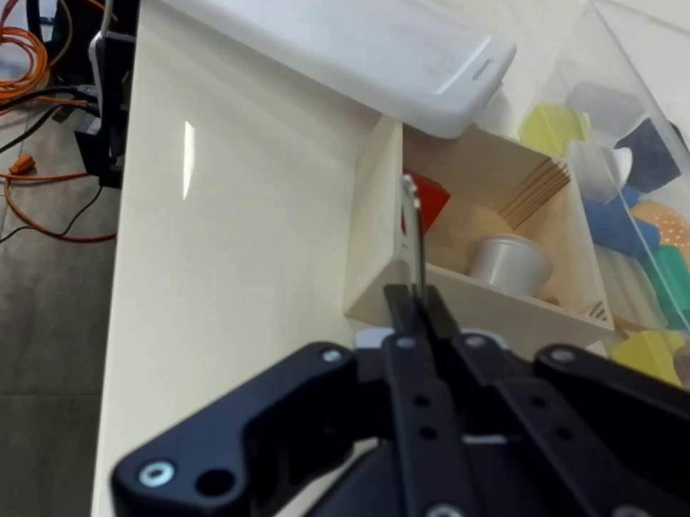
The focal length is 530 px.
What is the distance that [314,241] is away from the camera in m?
0.320

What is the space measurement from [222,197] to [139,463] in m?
0.239

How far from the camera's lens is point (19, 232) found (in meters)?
1.126

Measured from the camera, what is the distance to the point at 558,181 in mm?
362

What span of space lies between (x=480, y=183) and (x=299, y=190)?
0.133 meters

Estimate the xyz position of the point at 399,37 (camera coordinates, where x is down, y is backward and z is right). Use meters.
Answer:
(-0.163, -0.394, 0.040)

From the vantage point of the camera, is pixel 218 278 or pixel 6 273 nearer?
pixel 218 278

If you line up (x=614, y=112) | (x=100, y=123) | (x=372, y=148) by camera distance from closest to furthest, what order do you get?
(x=372, y=148), (x=614, y=112), (x=100, y=123)

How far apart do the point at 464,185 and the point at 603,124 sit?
0.352 ft

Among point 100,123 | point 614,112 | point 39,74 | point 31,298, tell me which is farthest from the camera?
point 39,74

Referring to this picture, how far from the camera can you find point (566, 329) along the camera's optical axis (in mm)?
292

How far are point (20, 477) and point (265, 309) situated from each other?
89.6 cm

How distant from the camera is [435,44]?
39.9 cm

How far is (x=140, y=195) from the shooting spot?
288 millimetres

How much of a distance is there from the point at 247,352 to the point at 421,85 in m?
0.194

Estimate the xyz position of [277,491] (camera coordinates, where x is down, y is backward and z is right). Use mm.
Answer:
(46, -103, -13)

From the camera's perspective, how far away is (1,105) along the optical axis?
1273 mm

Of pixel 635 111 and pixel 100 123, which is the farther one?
pixel 100 123

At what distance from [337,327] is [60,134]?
129.1 centimetres

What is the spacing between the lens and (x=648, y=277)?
350 mm

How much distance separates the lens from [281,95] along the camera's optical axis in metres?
0.379

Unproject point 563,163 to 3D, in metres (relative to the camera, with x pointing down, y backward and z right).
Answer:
(-0.063, -0.361, 0.144)

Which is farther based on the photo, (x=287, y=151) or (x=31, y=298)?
(x=31, y=298)
